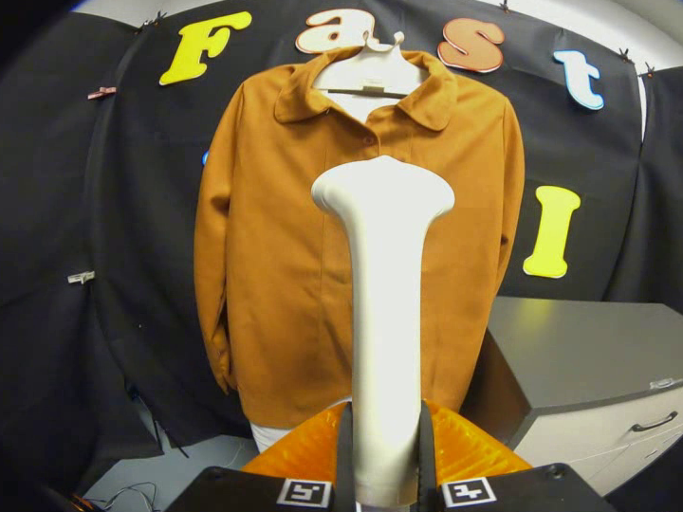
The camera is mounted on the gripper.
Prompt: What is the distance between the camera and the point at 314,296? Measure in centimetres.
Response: 39.3 centimetres.

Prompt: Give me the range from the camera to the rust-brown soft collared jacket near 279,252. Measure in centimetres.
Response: 39.1 centimetres.

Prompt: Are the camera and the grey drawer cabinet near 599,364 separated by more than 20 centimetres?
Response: Yes.

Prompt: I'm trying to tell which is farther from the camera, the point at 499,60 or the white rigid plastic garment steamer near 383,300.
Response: The point at 499,60.

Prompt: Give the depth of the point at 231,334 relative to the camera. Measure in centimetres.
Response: 40.6 centimetres.

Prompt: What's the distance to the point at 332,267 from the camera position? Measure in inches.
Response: 15.2 inches.

